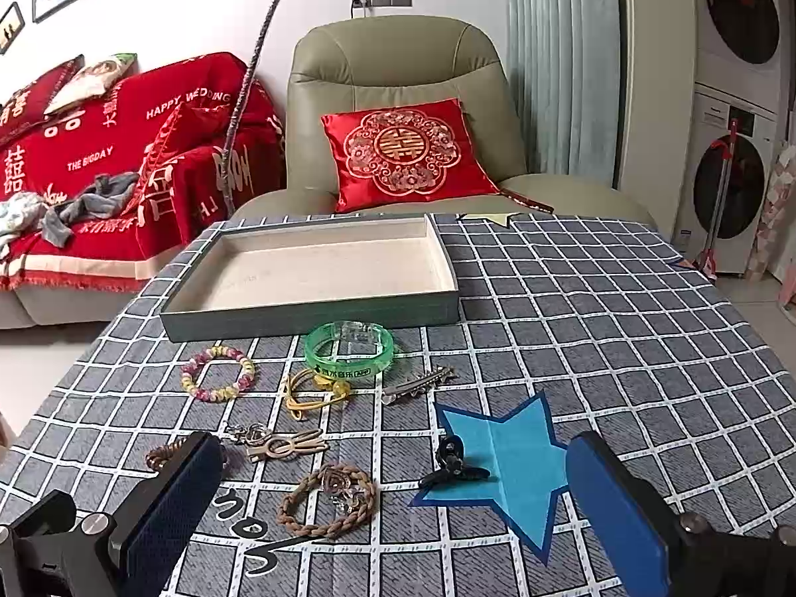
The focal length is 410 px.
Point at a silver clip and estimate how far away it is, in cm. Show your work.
Pixel: (408, 389)
Edges: (382, 399), (453, 370)
Size in pixels = sqrt((453 - 382)^2 + (399 - 370)^2) = 77 px
Physical size: about 6.1 cm
Distance = focal length * physical size / size in pixels = 410 * 6.1 / 77 = 32.5 cm
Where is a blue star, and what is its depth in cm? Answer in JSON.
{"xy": [515, 446], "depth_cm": 26.0}
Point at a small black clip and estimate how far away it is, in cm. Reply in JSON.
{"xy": [453, 469], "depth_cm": 23.2}
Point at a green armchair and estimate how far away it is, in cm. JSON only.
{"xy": [371, 62], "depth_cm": 113.8}
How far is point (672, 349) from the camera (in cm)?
32.8
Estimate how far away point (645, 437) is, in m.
0.250
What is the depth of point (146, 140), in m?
1.374
